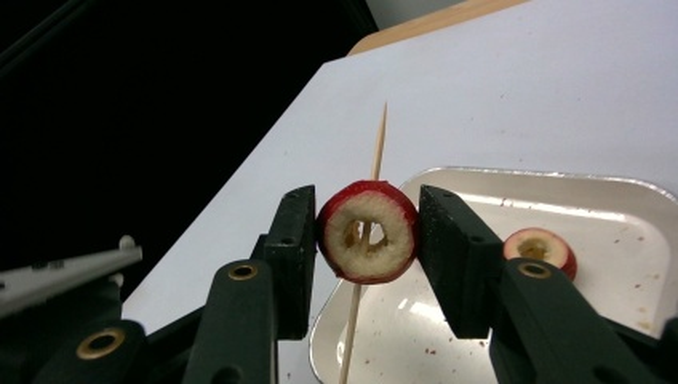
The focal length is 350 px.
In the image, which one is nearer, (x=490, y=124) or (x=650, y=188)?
(x=650, y=188)

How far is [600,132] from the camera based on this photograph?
0.199 meters

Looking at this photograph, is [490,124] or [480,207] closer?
[480,207]

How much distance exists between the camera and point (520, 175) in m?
0.191

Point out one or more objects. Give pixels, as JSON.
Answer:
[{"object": "skewer", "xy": [376, 152]}]

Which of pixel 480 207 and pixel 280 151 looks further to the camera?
pixel 280 151

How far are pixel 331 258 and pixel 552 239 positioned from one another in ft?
0.395

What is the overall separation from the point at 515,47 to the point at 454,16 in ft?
0.584

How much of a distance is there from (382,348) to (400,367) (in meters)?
0.016

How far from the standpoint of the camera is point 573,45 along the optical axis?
259 millimetres

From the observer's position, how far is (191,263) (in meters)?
0.415

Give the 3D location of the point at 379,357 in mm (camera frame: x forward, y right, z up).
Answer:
(189, 23, -91)

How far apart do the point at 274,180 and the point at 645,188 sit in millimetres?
347

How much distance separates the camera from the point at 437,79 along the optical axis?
0.345m

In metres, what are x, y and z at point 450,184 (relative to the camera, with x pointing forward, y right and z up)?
(0.233, 0.075, 0.005)

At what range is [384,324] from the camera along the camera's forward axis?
20.1 cm

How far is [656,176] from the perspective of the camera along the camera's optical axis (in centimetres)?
16.6

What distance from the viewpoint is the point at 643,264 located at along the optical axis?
14.5 cm
